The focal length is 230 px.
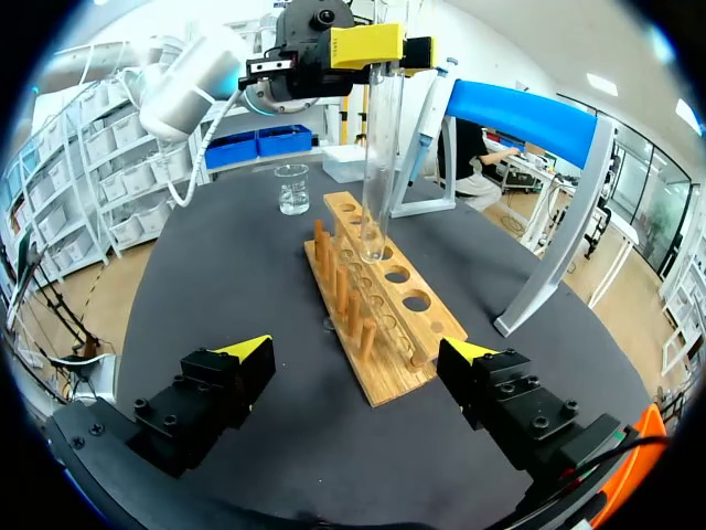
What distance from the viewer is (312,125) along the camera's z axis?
2045mm

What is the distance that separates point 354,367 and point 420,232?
26.9cm

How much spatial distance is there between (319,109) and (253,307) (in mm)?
2306

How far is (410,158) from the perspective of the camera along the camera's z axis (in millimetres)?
346

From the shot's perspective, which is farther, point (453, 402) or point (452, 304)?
point (452, 304)

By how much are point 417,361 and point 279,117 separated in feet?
7.74

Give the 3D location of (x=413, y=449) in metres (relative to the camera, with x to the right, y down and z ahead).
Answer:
(0.047, 0.163, 0.143)

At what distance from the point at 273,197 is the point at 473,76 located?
11.214 ft

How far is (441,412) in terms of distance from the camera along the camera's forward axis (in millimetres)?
169

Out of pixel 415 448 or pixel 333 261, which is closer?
pixel 415 448

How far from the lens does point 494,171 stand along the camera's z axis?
8.863 ft

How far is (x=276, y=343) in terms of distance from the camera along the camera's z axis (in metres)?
0.22

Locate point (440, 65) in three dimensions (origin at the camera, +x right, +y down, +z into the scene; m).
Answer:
(0.123, -0.284, 0.241)

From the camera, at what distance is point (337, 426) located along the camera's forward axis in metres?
0.16

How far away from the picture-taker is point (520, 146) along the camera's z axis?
1.47 metres

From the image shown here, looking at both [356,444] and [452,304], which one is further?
[452,304]

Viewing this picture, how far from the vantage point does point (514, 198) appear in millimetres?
2650
